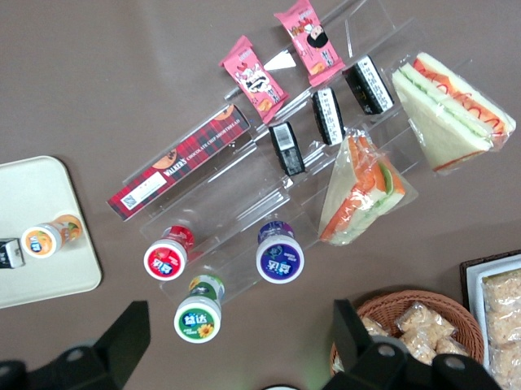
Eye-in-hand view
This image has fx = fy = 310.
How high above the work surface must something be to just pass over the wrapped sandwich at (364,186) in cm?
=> 25.6 cm
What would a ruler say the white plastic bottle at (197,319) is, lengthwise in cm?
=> 8.9 cm
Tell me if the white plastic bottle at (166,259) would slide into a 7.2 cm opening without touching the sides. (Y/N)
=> Y
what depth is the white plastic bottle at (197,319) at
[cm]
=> 36.9 cm
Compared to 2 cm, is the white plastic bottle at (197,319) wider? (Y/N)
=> Y
